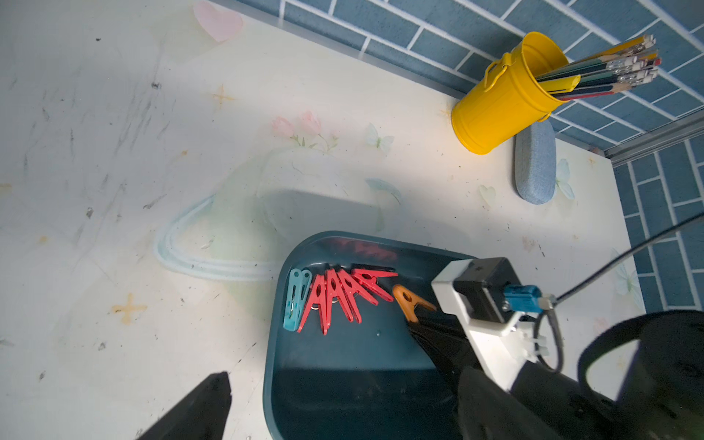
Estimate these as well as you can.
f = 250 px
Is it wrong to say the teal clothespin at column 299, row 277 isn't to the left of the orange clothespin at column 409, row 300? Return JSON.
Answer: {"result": "yes"}
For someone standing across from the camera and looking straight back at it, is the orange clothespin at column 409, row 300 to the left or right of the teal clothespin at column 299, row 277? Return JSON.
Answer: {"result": "left"}
